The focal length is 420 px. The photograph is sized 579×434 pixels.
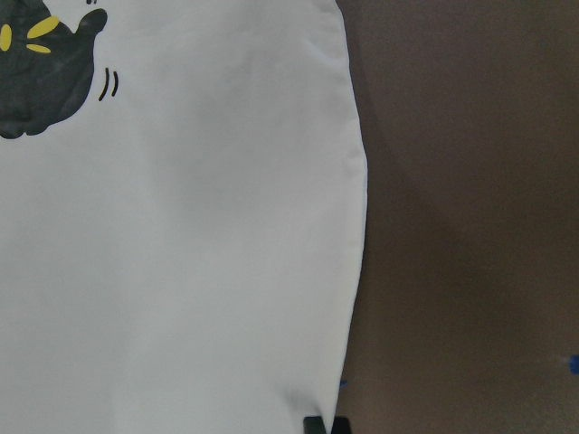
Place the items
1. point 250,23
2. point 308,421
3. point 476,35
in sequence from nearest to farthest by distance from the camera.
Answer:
point 308,421 < point 476,35 < point 250,23

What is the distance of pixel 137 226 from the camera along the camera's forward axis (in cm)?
27.1

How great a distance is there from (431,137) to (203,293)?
0.530 feet

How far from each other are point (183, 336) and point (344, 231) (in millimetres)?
120

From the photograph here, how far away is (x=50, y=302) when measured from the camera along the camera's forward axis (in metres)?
0.286

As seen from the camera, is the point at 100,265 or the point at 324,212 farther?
the point at 100,265

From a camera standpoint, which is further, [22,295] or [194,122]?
[22,295]

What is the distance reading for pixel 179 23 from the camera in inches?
10.47

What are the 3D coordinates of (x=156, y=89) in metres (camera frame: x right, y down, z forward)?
(-0.086, -0.081, 0.268)

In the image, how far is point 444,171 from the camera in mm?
228

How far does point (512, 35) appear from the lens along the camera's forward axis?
0.220 meters

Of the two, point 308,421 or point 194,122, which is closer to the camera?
point 308,421

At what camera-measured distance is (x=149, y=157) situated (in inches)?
10.60

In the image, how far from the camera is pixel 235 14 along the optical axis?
0.256 metres

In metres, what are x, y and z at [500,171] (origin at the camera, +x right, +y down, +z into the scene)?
(0.111, -0.023, 0.221)

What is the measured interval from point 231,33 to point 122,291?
0.178 m

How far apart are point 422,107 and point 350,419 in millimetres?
180

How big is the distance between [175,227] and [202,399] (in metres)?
0.105

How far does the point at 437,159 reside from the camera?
22.9 centimetres

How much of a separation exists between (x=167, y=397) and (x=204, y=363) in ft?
0.117

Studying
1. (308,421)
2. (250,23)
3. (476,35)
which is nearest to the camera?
(308,421)

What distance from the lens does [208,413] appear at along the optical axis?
24.8 cm

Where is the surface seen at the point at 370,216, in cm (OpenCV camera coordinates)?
(4.5, 0.1, 23.7)
